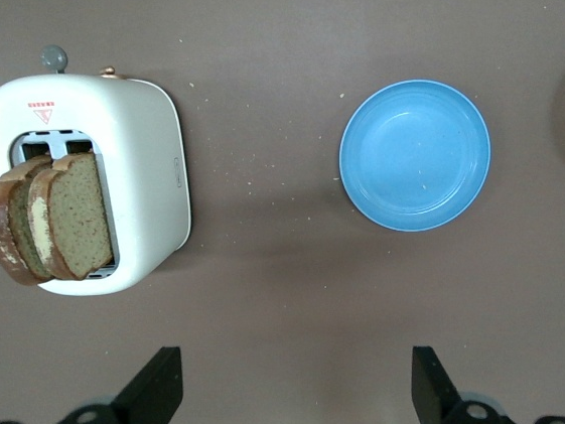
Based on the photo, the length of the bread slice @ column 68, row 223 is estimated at 10.7 centimetres.
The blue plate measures 19.8 centimetres across.
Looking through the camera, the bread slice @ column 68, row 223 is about 33.5 centimetres away.
